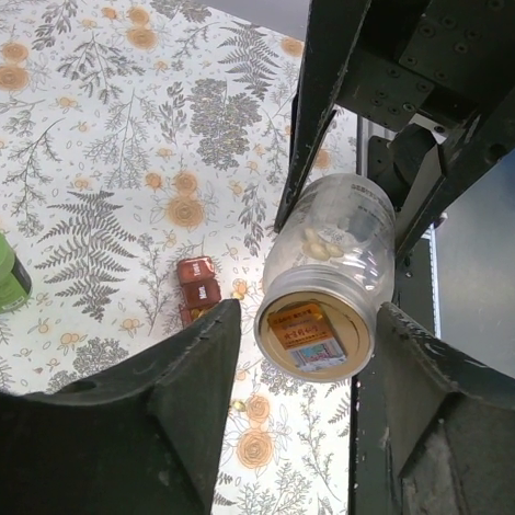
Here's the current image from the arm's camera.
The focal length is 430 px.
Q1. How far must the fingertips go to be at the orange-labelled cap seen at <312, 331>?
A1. Close to 1.6 cm.

